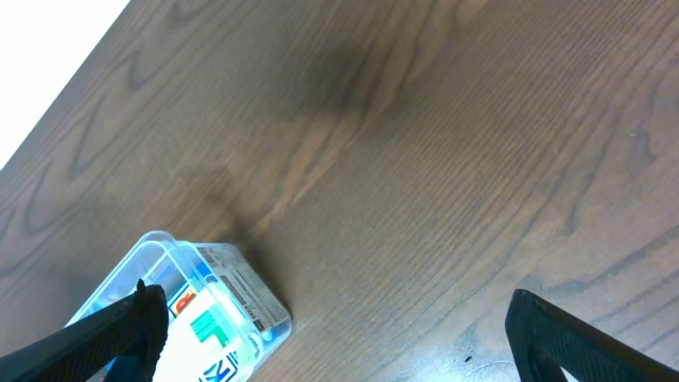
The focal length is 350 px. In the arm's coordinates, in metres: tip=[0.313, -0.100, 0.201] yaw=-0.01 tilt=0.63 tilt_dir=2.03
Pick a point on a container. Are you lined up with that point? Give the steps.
Container: pixel (255, 287)
Spot straight below the gripper: (414, 260)
Gap right in the image ~ -0.140 m
Gap up in the image ~ -0.026 m
Image right, in the arm's axes = (cos(yaw), sin(yaw)) = (cos(-0.01), sin(-0.01)) = (1.000, -0.010)
Image up, in the arm's axes = (-sin(yaw), cos(yaw)) = (0.010, 1.000)
Move = gap right * image right + gap up * image up = -0.140 * (1.000, -0.010) + (-0.026) * (0.010, 1.000) = (-0.140, -0.025) m
New position = tip + move = (0.313, -0.100) + (-0.140, -0.025) = (0.173, -0.125) m
Length of the move = sqrt((-0.140)**2 + (-0.025)**2) = 0.142 m
Lined up (within 0.02 m)? 0.142 >= 0.02, so no
